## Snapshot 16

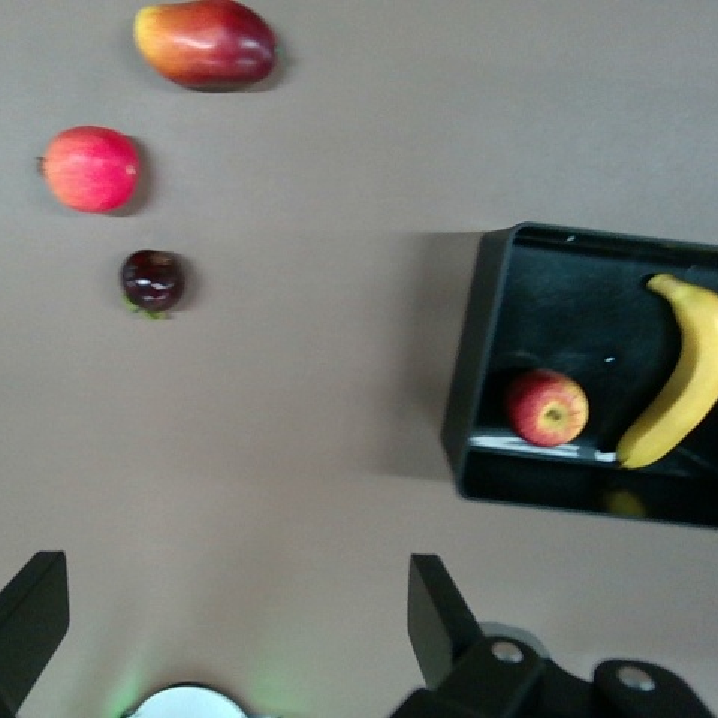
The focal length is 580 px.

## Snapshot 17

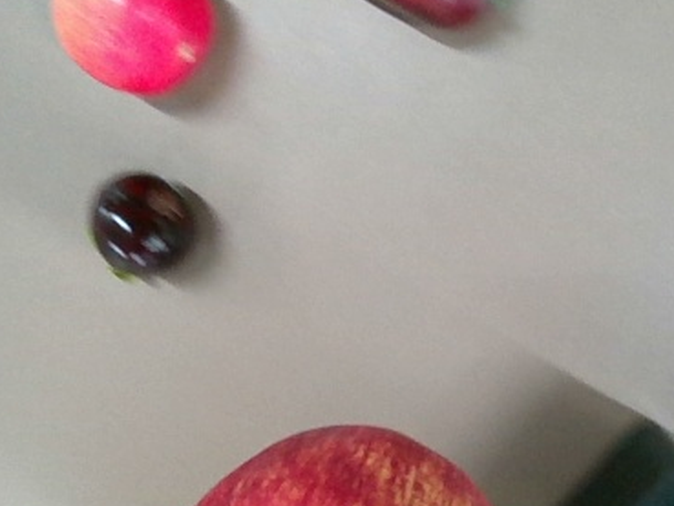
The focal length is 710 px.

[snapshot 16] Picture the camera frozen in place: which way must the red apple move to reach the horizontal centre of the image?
left
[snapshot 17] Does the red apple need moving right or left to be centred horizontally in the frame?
right
